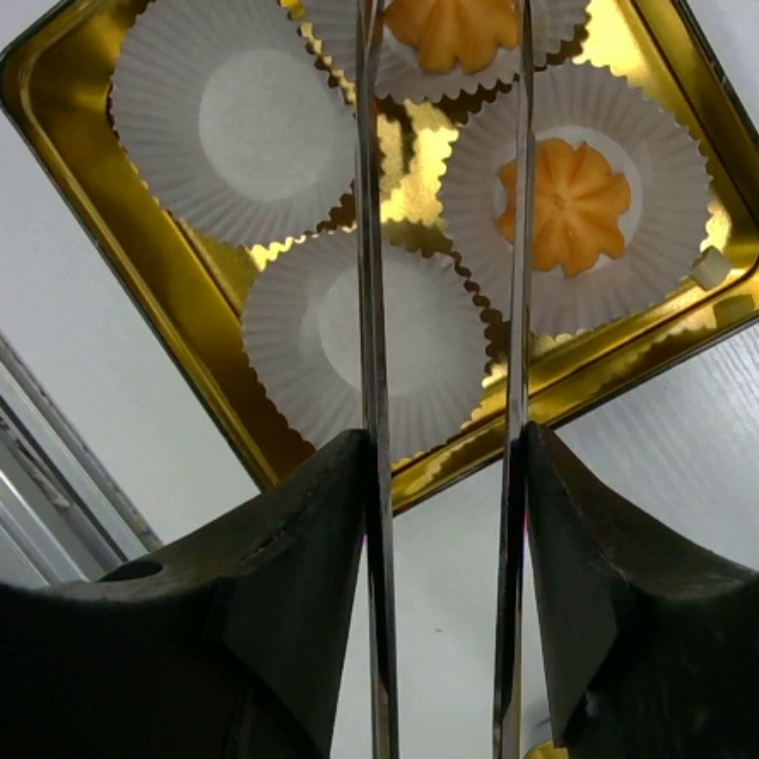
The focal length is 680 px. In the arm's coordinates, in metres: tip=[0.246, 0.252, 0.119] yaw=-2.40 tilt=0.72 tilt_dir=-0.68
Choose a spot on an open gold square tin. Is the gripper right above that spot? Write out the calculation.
Open gold square tin: at (40, 93)
Where the gripper would land: (482, 378)
Gap right in the picture ≈ -0.126 m
Gap up in the picture ≈ 0.089 m
Picture right, in the arm's axes = (cos(yaw), sin(yaw)) = (cos(-2.40), sin(-2.40)) = (-0.737, -0.675)
Picture up, in the arm's axes = (-sin(yaw), cos(yaw)) = (0.675, -0.737)
Move = gap right × picture right + gap up × picture up = -0.126 × (-0.737, -0.675) + 0.089 × (0.675, -0.737) = (0.153, 0.019) m
New position = tip + move = (0.246, 0.252) + (0.153, 0.019) = (0.399, 0.271) m
Distance to move = √(0.153² + 0.019²) = 0.154 m
Lined up (within 0.02 m)? 0.154 ≥ 0.02, so no
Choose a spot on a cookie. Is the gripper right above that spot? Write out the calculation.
Cookie: at (452, 7)
Where the gripper would land: (482, 378)
Gap right in the picture ≈ -0.008 m
Gap up in the picture ≈ 0.114 m
Picture right, in the arm's axes = (cos(yaw), sin(yaw)) = (cos(-2.40), sin(-2.40)) = (-0.737, -0.675)
Picture up, in the arm's axes = (-sin(yaw), cos(yaw)) = (0.675, -0.737)
Move = gap right × picture right + gap up × picture up = -0.008 × (-0.737, -0.675) + 0.114 × (0.675, -0.737) = (0.083, -0.079) m
New position = tip + move = (0.246, 0.252) + (0.083, -0.079) = (0.329, 0.173) m
Distance to move = √(0.083² + (-0.079)²) = 0.115 m
Lined up (within 0.02 m)? 0.115 ≥ 0.02, so no
